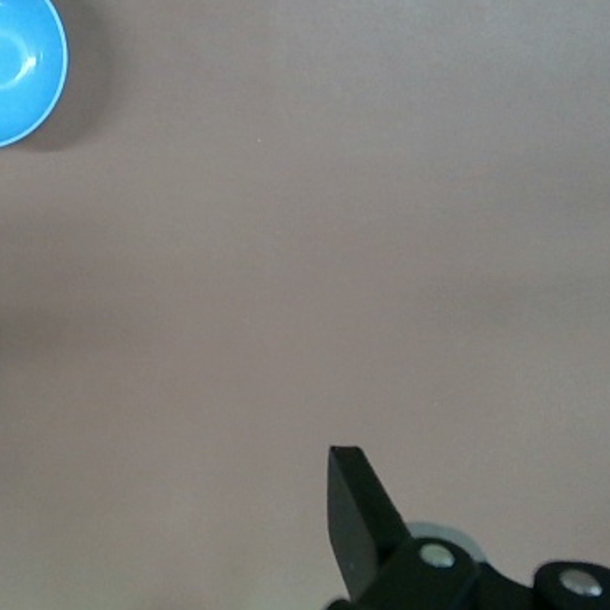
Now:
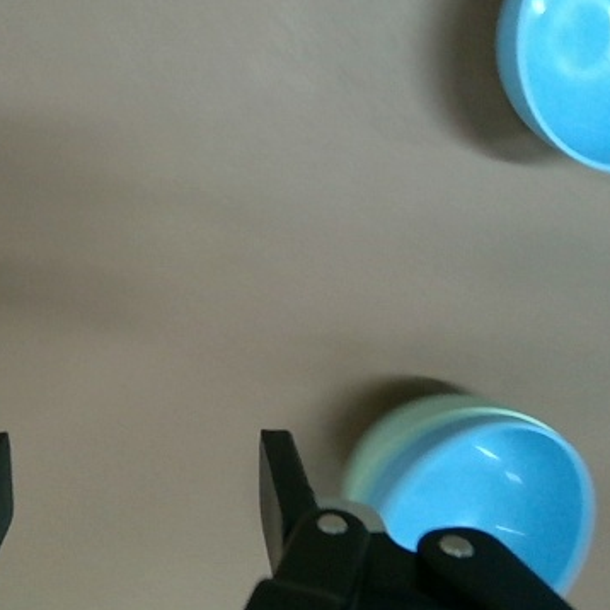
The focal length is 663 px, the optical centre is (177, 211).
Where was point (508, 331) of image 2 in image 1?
out of view
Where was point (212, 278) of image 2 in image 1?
[506, 106]
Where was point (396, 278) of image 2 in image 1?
out of view
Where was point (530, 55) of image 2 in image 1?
out of view
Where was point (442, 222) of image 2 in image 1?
out of view
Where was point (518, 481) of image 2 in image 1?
out of view
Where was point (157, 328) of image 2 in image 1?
[475, 149]
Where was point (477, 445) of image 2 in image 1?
out of view
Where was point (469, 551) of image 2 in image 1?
on the gripper
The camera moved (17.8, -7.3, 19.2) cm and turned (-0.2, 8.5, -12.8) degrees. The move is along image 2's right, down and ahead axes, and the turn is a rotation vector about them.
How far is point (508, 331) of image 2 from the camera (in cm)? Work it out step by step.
Match in image 1: out of view, so can't triangulate
Estimated depth ~ 39.7 cm
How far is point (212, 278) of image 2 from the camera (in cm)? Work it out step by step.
Match in image 1: (506, 106)
Lens distortion: small
Corrected for the turn = (506, 106) rotated by (0.2, -8.5, 12.8) degrees = (406, 171)
Shift in x = 406 - 212 = 194 px
Pixels from centre = 406 - 177 = 229 px
Depth = (focal length * move right - pixels from centre * move ahead) / shift = (663 * 17.8 - 229 * 19.2) / 194 = (11801.4 - 4396.8) / 194 = 7404.6 / 194 = 38.2 cm
